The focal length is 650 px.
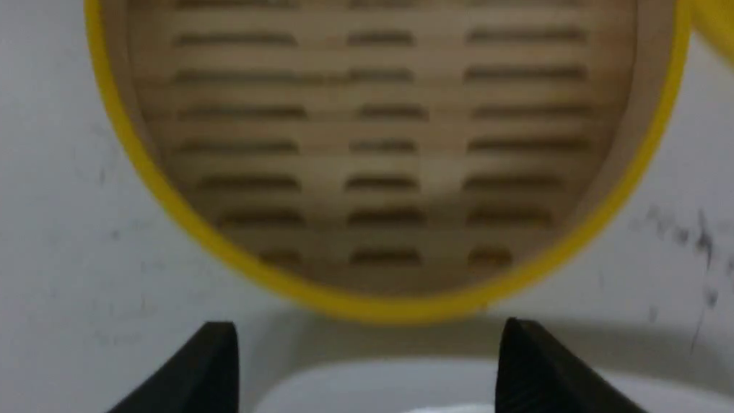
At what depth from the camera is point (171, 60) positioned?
0.271 m

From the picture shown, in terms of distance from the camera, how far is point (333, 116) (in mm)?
272

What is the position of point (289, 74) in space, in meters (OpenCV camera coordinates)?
(-0.033, -0.056, 0.274)

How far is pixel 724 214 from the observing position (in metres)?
0.288

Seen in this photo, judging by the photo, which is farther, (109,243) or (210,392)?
(109,243)

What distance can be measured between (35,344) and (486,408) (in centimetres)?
19.4

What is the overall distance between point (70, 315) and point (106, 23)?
4.91 inches

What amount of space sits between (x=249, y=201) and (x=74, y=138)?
0.274 feet

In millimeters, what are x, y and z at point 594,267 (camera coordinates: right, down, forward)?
(97, 26, 283)

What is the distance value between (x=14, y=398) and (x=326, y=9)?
0.700 ft

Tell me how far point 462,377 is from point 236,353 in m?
0.183

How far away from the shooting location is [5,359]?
0.277 m

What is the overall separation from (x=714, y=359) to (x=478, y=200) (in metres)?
0.123

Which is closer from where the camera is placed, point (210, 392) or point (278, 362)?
point (210, 392)

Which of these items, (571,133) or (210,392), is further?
(571,133)

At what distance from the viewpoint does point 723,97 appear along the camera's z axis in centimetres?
28.7

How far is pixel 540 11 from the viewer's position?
0.273m

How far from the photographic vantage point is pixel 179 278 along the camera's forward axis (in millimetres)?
281

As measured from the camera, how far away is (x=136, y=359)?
0.916ft

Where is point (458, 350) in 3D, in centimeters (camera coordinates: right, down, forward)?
(3.9, 6.1, 27.9)

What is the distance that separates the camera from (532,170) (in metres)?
0.275
